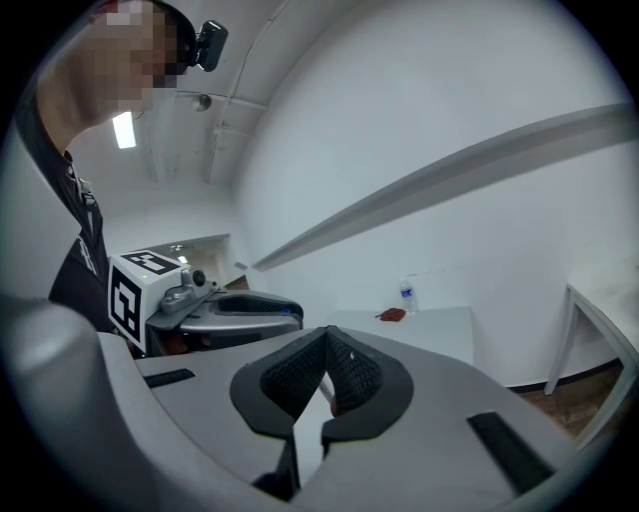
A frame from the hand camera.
Estimate how far from the lens the spot at 447,153 is.
about 0.387 m

How far off is the spot at 322,251 from the spot at 263,174?
about 0.970 m

does the spot at 263,174 sit further than 0.5 m away from the lens
yep

Is the spot at 322,251 nearer the camera than the spot at 235,236 is?
yep

